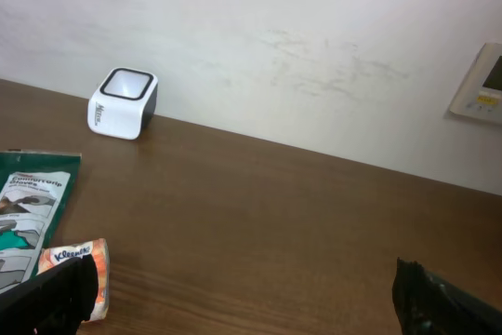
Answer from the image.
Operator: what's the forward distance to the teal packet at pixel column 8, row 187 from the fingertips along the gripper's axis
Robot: 8.7 in ahead.
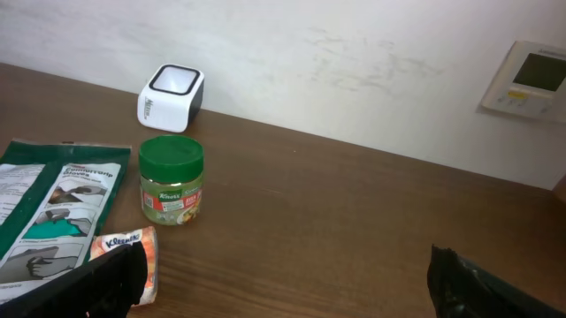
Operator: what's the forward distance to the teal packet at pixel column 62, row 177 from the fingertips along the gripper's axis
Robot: 8.7 in ahead.
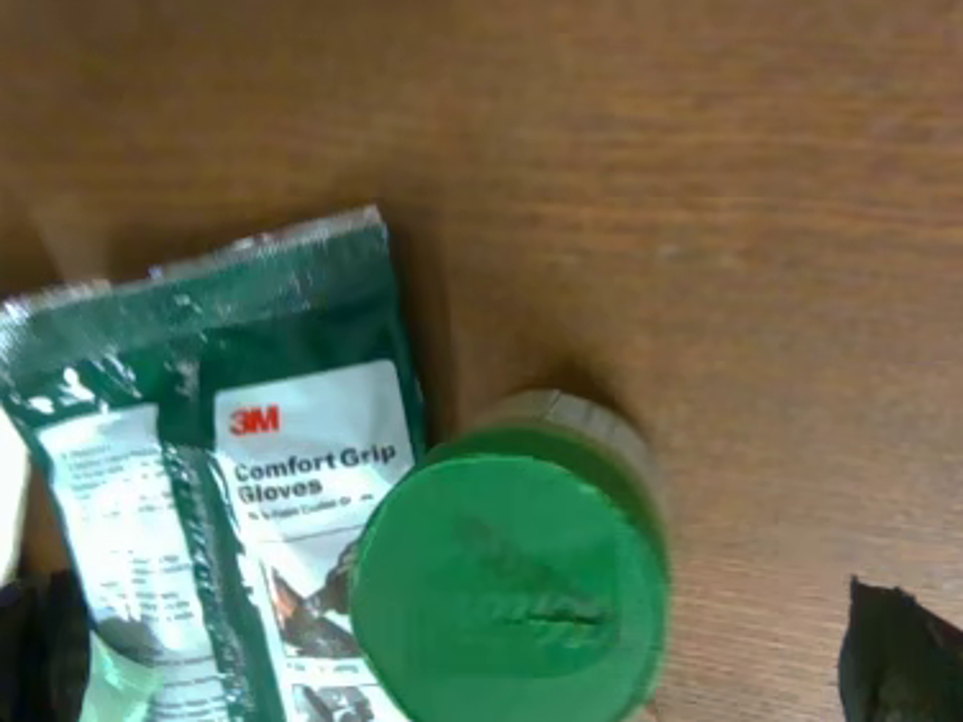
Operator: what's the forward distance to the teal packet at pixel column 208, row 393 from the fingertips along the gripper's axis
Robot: 6.2 in ahead.
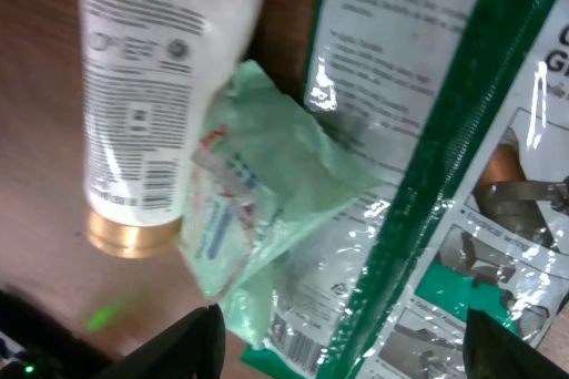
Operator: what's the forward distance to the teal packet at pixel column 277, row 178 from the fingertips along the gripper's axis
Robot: 2.1 in ahead.
